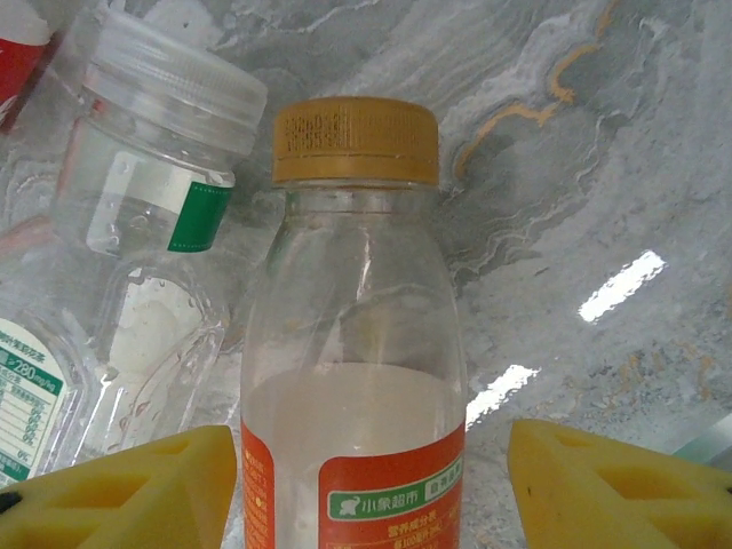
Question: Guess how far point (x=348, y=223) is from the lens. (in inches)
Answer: 3.8 in

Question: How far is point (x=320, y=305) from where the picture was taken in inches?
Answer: 3.6 in

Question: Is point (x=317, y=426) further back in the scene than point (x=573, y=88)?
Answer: No

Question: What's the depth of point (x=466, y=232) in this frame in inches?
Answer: 5.2 in

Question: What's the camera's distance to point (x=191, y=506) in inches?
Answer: 2.9 in

